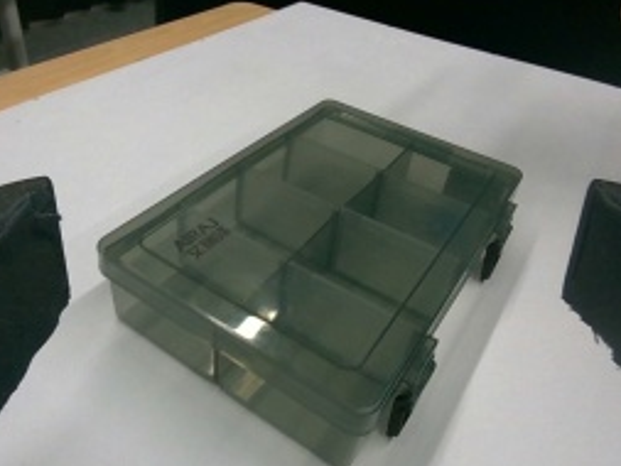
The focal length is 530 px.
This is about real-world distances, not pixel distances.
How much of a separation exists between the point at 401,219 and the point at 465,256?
0.212ft

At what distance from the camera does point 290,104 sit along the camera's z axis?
0.45 metres

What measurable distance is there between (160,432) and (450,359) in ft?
0.44

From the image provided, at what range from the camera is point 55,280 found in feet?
0.28

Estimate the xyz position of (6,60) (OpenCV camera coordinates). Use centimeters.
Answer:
(-103.5, -58.9, 171.8)

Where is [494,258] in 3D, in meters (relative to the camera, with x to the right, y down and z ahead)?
(0.098, 0.014, 0.293)

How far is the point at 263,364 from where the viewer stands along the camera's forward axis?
19.0 cm

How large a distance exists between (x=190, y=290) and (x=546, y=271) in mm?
213

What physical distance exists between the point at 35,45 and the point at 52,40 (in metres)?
0.07

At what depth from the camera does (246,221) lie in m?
0.30

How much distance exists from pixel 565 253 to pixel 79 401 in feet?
0.92

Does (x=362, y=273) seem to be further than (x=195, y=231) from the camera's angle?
Yes

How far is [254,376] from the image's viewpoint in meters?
0.20

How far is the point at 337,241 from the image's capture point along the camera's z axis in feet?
0.91

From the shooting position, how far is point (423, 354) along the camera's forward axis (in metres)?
0.20

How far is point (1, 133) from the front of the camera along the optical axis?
1.174 feet

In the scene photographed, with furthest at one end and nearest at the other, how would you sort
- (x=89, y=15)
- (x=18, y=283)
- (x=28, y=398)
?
1. (x=89, y=15)
2. (x=28, y=398)
3. (x=18, y=283)

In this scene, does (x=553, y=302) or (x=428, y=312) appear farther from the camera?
(x=553, y=302)

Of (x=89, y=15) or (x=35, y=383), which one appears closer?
(x=35, y=383)

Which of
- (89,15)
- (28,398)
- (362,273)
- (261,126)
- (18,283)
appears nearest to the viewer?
(18,283)

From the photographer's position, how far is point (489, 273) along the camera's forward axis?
0.30 meters

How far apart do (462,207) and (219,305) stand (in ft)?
0.47

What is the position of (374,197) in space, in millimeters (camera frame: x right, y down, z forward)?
(35, -20, 301)
